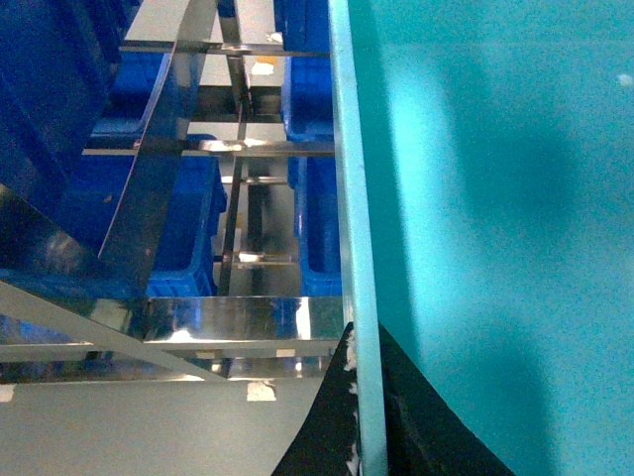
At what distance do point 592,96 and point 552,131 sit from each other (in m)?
0.029

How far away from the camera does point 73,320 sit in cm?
23.7

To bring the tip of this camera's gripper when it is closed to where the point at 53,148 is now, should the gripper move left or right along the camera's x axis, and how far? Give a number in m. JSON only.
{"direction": "left", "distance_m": 0.252}

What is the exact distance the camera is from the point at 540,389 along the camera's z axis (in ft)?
0.518

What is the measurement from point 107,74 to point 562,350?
0.530 metres

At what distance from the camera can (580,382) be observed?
160mm

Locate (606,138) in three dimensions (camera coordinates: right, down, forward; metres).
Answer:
(0.133, -0.051, 0.188)

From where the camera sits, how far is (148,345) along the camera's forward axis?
32.0cm

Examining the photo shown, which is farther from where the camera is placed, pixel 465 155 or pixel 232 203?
pixel 232 203

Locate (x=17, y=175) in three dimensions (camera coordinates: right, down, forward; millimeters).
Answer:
(-238, -55, 307)

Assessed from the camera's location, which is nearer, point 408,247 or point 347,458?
point 347,458

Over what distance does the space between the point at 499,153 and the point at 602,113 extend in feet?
0.185

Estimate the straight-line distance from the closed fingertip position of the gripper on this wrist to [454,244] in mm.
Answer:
88

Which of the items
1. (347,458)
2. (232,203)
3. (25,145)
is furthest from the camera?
(232,203)

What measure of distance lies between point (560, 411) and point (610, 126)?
0.440ft

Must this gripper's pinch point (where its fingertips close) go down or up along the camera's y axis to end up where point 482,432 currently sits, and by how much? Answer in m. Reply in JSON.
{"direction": "down", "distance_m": 0.048}

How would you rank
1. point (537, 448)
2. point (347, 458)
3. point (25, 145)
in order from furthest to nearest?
point (25, 145) → point (537, 448) → point (347, 458)

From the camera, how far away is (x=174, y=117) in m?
0.445

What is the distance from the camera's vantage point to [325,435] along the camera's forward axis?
6.3 centimetres

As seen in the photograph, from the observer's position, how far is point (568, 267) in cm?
17.3

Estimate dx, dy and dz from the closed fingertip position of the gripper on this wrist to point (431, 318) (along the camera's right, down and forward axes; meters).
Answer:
(0.034, 0.007, 0.061)

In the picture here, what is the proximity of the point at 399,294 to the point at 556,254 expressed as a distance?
0.240ft

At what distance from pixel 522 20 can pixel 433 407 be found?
7.72 inches

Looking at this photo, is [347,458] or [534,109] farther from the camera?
[534,109]

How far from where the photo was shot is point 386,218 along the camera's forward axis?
172 millimetres

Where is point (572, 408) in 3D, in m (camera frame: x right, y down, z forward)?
(0.098, 0.064, 0.157)

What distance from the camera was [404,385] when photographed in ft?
0.240
